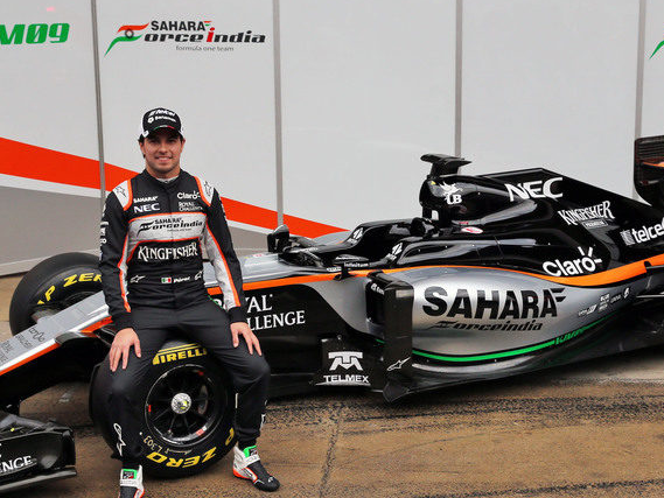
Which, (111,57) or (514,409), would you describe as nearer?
(514,409)

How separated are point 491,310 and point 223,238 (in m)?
1.77

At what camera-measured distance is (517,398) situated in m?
5.85

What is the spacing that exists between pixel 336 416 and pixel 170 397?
43.5 inches

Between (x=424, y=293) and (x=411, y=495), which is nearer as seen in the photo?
(x=411, y=495)

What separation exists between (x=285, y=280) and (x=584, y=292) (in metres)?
1.90

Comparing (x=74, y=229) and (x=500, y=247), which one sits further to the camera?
(x=74, y=229)

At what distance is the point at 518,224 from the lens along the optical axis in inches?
240

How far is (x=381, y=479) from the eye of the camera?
4.84 m

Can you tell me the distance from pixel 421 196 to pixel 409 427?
154 centimetres

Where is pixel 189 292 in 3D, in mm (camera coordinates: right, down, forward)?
(-668, 203, 4745)

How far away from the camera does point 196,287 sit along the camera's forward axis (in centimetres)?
477

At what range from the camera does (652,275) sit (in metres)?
6.28

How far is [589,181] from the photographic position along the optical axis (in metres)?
8.61

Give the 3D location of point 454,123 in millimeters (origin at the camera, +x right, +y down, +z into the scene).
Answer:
(1077, -1109, 8593)

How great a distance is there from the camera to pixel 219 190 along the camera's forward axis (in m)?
8.79

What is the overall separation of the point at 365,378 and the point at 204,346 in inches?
51.2

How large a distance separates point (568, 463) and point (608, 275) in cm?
163

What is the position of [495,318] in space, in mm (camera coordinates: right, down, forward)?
(960, 412, 5747)

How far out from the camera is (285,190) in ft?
28.9

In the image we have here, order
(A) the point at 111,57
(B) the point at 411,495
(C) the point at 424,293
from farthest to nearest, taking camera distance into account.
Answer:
(A) the point at 111,57 > (C) the point at 424,293 > (B) the point at 411,495

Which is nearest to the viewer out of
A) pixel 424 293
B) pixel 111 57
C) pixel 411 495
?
pixel 411 495

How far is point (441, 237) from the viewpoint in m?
5.98
